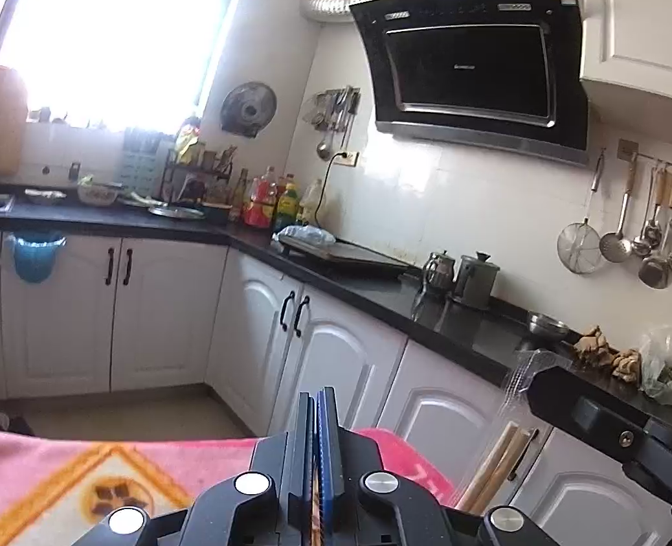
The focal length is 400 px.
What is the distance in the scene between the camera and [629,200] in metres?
0.99

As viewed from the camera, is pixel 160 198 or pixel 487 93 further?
pixel 160 198

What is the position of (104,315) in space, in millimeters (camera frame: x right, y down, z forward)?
(-783, 131, 1188)

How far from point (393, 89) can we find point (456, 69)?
0.33m

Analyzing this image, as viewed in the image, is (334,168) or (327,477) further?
(334,168)

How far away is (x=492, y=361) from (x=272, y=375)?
0.75m

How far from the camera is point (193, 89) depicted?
1766 millimetres

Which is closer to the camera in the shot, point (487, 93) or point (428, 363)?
point (428, 363)

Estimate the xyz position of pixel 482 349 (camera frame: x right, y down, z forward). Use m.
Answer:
(0.313, 0.156, 0.797)

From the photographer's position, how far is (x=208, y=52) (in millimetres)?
1752

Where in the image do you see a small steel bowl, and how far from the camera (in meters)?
(546, 328), 1.015 meters

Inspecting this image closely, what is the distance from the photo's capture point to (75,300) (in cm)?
109.7

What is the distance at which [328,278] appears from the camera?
108.4 centimetres

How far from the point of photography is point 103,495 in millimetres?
360

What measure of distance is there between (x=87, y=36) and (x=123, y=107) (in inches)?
16.60

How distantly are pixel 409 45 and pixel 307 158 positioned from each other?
871 millimetres

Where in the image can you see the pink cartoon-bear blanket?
(3,521)

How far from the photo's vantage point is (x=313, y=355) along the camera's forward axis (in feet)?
3.73

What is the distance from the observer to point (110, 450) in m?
0.44

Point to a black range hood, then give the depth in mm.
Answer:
[469,67], 1196 mm
